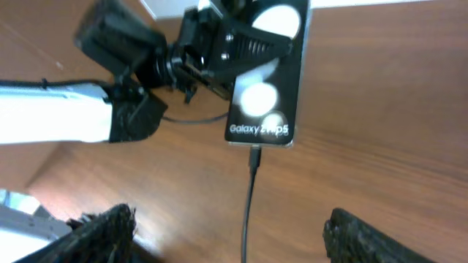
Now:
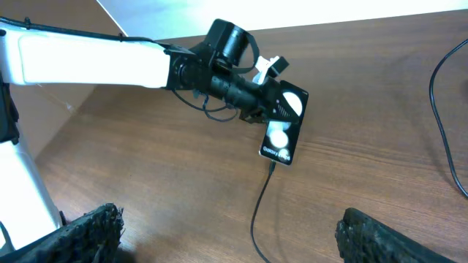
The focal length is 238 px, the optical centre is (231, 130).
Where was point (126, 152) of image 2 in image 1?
[151, 145]
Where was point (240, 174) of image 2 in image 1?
[281, 182]
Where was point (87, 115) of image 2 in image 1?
hidden
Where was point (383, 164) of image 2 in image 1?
out of view
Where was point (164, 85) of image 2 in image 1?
moved
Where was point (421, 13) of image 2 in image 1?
out of view
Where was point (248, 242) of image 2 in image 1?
out of view
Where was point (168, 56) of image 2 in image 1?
moved
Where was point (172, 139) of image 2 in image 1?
[202, 134]
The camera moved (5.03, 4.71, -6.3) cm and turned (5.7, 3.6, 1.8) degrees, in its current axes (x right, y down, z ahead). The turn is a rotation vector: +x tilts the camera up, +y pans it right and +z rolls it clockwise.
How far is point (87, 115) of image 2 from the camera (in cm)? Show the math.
Match in image 1: hidden, so can't triangulate
Depth by eye ≈ 88.4 cm
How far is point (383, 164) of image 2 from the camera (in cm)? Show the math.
Match in image 1: out of view, so can't triangulate
Depth by eye ≈ 40.7 cm
